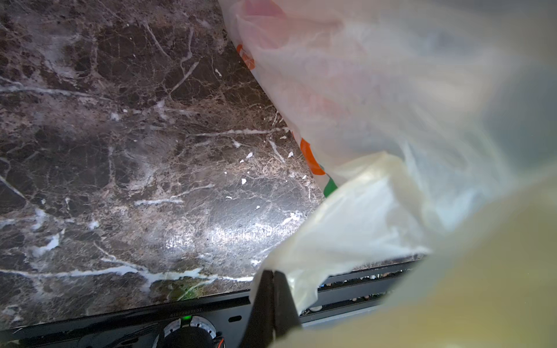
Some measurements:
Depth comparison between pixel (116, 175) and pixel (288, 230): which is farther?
pixel (288, 230)
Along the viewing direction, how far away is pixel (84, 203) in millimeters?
approximately 192 millimeters
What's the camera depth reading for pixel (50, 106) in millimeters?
approximately 180 millimeters
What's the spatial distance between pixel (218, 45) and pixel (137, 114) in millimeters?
approximately 111 millimeters
